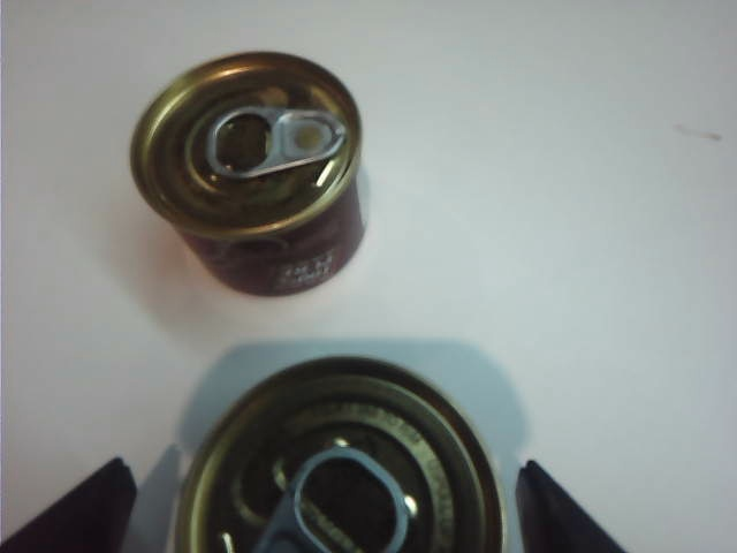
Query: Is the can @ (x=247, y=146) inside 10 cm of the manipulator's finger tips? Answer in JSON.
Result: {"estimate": true}
